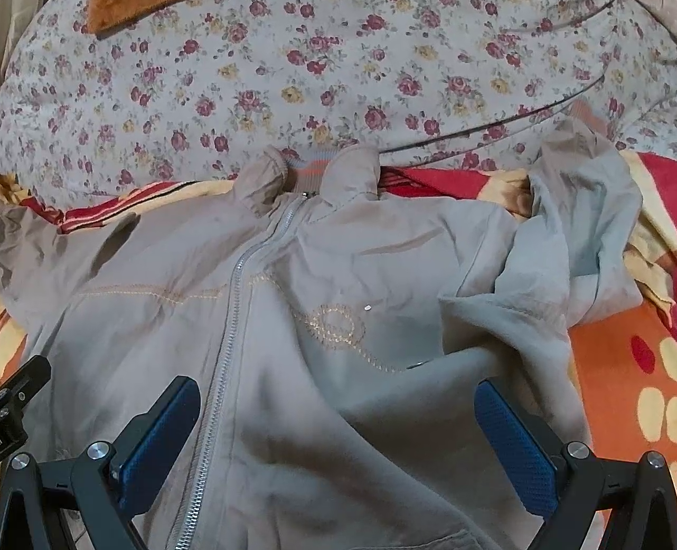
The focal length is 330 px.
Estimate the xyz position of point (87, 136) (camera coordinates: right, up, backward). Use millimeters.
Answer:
(-417, 237, -390)

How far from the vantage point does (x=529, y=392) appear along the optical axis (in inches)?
4.59

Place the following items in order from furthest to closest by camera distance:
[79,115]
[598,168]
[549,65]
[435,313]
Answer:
[79,115] > [549,65] > [598,168] > [435,313]

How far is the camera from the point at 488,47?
314 mm

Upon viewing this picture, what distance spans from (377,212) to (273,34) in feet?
0.960

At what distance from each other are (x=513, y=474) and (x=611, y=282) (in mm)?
151

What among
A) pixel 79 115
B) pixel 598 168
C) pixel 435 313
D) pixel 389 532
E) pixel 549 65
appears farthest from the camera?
pixel 79 115

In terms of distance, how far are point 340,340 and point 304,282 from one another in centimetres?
5.7

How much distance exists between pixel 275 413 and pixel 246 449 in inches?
1.03

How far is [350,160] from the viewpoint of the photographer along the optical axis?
0.300 metres

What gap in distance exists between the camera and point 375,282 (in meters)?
0.227

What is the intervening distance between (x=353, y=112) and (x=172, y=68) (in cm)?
27.3

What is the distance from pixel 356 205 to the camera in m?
0.274

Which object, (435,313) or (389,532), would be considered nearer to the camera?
(389,532)

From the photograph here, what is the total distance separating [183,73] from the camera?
356 millimetres

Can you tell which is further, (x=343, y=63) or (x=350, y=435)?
(x=343, y=63)

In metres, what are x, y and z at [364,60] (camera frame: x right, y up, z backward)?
(0.033, 0.263, -0.336)

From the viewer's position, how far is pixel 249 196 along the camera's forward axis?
0.313 m

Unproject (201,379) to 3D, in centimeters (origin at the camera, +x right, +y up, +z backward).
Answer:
(-8.1, -6.1, -17.4)

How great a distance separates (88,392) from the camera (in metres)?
0.166

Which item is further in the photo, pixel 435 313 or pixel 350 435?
pixel 435 313

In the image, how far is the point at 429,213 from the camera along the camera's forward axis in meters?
0.278
